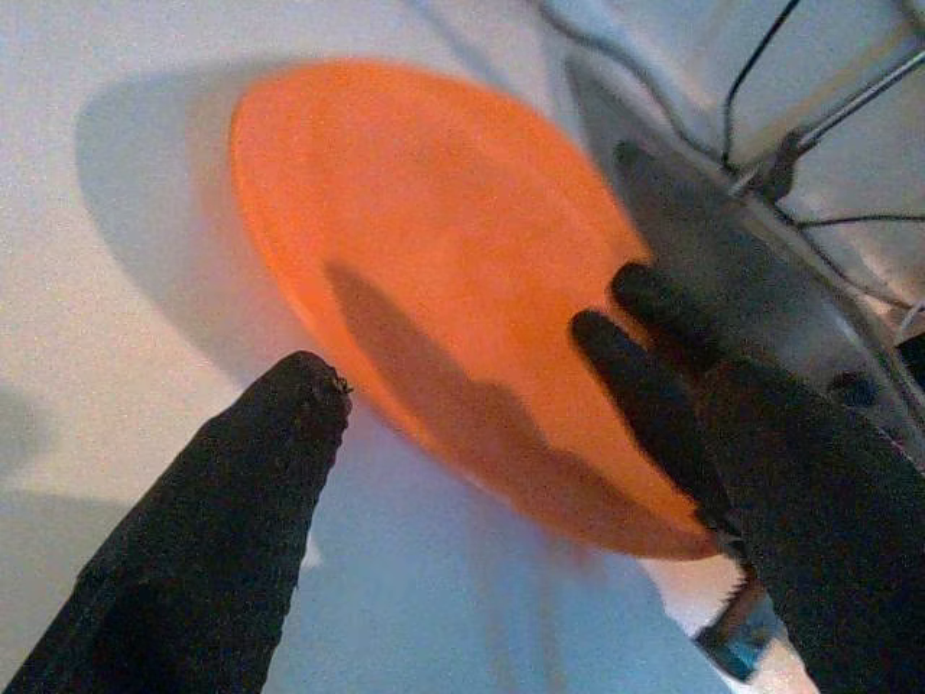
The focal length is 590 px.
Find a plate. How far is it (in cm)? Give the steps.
Location: (434, 247)
Edges: (320, 64), (668, 558)
Size in the image = sqrt((668 - 320)**2 + (558 - 64)**2) = 604 px
True size ~ 21.1 cm
Depth = focal length * true size / size in the image = 590 * 21.1 / 604 = 20.6 cm
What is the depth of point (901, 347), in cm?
70.7
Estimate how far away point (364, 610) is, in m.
0.14
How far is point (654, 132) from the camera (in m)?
0.54
